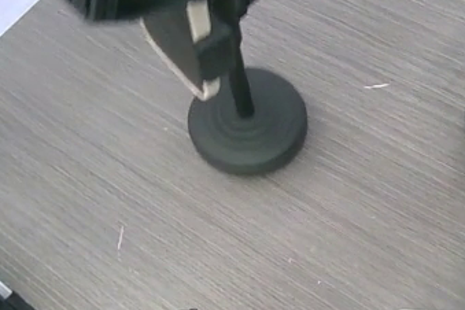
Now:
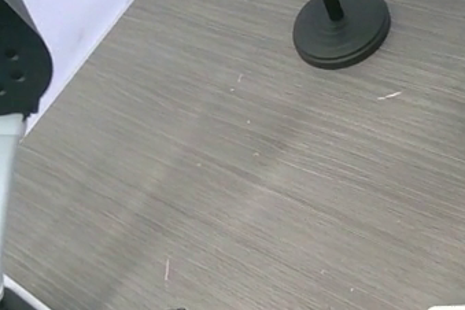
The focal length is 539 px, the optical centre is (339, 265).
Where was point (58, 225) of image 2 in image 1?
out of view
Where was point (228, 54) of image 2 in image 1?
hidden
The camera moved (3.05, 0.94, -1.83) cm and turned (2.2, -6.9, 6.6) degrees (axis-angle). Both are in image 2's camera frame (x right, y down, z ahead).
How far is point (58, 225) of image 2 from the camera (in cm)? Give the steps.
Match in image 1: out of view, so can't triangulate
Depth ≈ 61.8 cm
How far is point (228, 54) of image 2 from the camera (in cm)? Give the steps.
Match in image 1: hidden, so can't triangulate
Depth ≈ 64.8 cm
